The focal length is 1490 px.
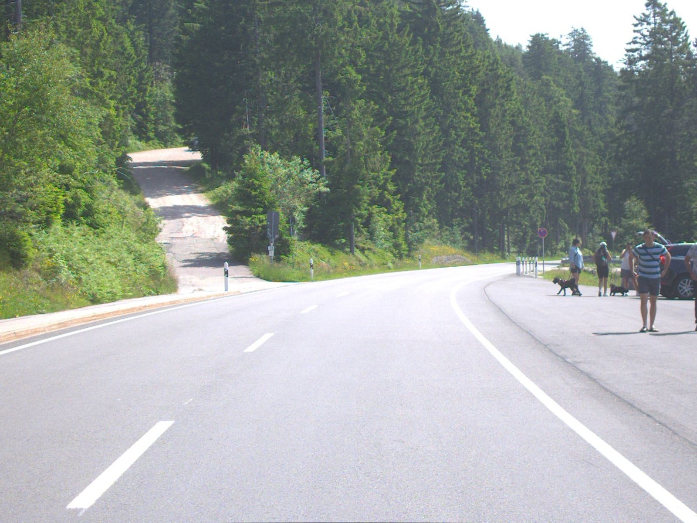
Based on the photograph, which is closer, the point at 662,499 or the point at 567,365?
the point at 662,499

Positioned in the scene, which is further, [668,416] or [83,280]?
[83,280]

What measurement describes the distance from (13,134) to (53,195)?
761cm

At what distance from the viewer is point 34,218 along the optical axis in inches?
1528

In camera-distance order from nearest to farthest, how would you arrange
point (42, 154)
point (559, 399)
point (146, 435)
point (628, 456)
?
point (628, 456)
point (146, 435)
point (559, 399)
point (42, 154)

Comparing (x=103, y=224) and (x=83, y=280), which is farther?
(x=103, y=224)

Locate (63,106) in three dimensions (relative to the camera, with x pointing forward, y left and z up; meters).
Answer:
(38.84, 7.43, 4.00)

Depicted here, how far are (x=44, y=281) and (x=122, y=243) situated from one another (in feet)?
34.4

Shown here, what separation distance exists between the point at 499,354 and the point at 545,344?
2.00 m

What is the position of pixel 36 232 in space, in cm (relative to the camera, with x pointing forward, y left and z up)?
(4033, 844, 78)

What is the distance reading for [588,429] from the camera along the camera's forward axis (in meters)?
12.2

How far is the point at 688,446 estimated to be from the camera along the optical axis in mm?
11192

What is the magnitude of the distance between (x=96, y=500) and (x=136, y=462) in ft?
4.72

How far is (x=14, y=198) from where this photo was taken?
3966 centimetres

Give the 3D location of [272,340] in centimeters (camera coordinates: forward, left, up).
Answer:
(2254, 116, -118)

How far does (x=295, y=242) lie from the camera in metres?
77.9

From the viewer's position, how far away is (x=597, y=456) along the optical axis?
10652mm

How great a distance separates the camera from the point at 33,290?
34.4 meters

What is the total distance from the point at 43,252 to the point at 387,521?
3232 cm

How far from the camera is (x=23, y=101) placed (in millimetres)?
40431

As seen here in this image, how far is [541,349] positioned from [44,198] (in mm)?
22101

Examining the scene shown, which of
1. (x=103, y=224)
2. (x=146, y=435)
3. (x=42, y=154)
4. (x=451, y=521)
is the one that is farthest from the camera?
(x=103, y=224)

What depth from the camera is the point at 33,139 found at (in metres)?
38.0
